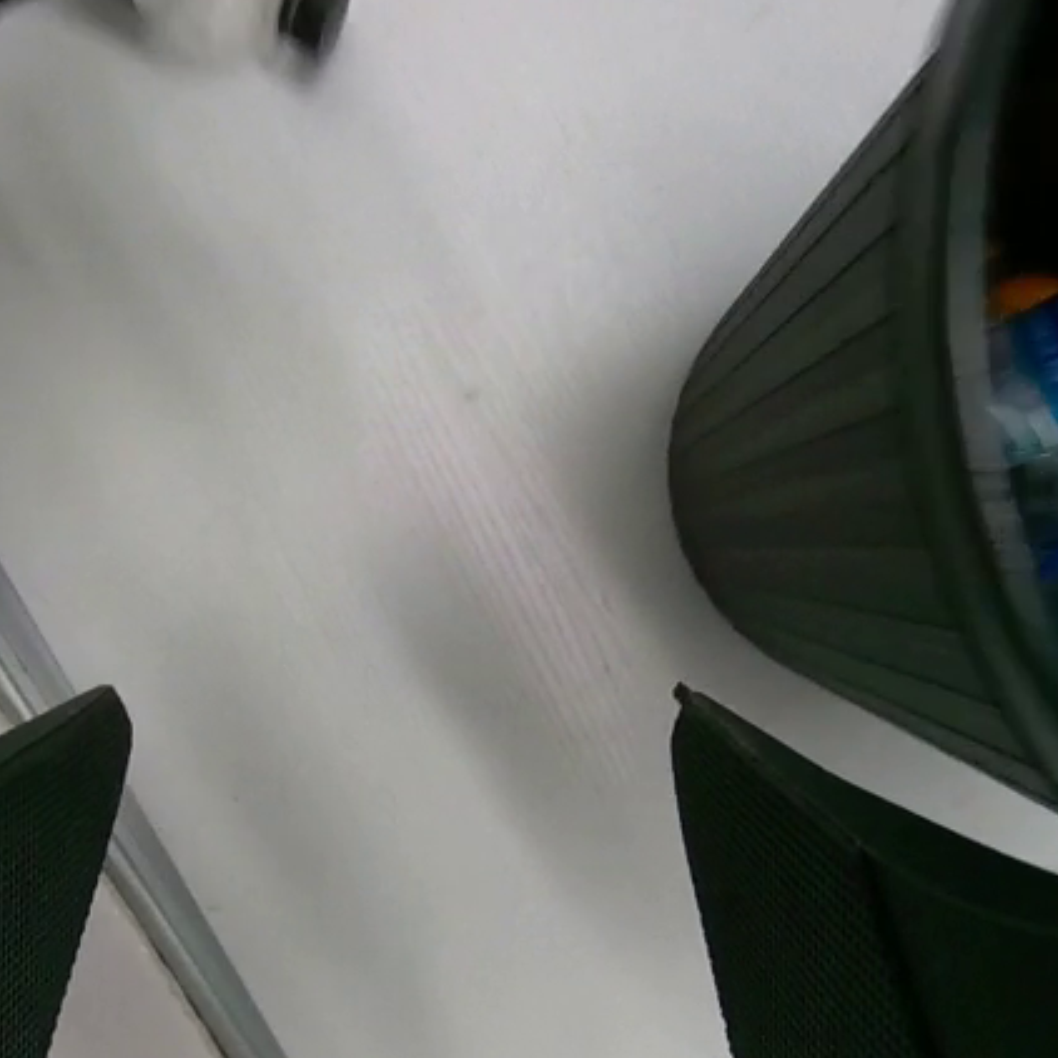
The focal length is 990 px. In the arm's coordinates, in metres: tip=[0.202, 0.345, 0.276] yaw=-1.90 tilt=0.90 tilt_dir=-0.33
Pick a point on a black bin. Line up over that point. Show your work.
Black bin: at (836, 472)
Where the gripper would land: (427, 648)
Offset right in the picture ≈ 0.087 m
Offset up in the picture ≈ 0.045 m
Picture right, in the arm's axes = (cos(yaw), sin(yaw)) = (cos(-1.90), sin(-1.90)) = (-0.323, -0.946)
Picture up, in the arm's axes = (-sin(yaw), cos(yaw)) = (0.946, -0.323)
Move = offset right * picture right + offset up * picture up = 0.087 * (-0.323, -0.946) + 0.045 * (0.946, -0.323) = (0.014, -0.097) m
Target = tip + move = (0.202, 0.345) + (0.014, -0.097) = (0.216, 0.248) m
Length of the move = sqrt(0.014^2 + (-0.097)^2) = 0.098 m
Already lined up (within 0.02 m)? 0.098 >= 0.02, so no
